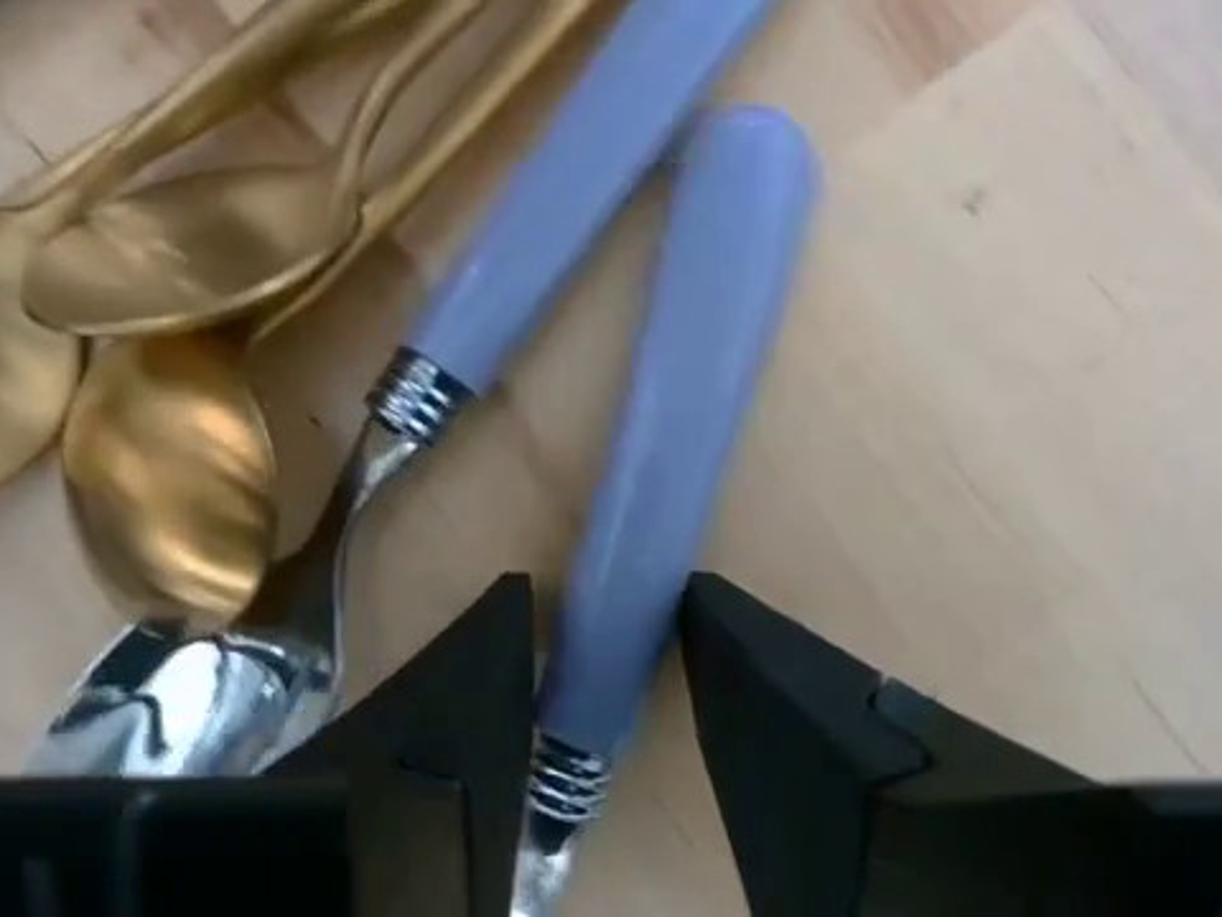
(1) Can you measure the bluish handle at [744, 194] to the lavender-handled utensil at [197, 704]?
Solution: around 8.5 cm
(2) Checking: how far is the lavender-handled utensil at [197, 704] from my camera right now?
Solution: around 9.4 cm
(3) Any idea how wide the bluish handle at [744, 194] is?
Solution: around 1.3 cm
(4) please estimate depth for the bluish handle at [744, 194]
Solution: around 9.4 cm
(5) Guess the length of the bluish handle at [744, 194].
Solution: around 7.7 cm
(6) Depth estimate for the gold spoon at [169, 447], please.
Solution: around 9.3 cm
